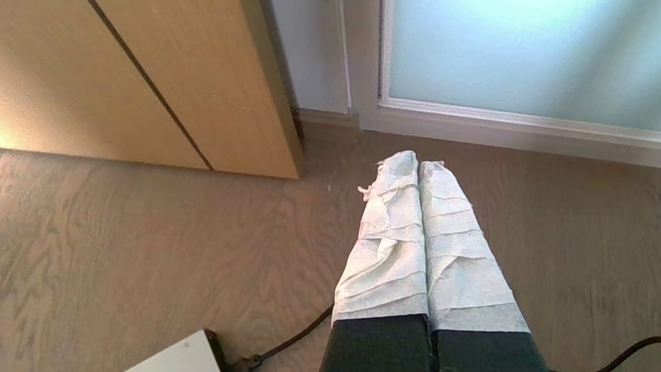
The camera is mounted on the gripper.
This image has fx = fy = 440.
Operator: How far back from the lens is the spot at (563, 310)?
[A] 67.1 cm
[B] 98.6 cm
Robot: [A]
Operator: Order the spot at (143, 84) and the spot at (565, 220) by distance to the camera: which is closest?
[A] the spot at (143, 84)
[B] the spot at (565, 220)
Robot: [A]
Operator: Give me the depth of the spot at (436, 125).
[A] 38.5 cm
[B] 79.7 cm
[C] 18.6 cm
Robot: [B]
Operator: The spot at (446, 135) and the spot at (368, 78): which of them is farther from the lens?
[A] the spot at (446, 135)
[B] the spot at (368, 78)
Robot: [A]
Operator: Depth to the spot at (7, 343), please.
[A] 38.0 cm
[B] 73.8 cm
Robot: [B]
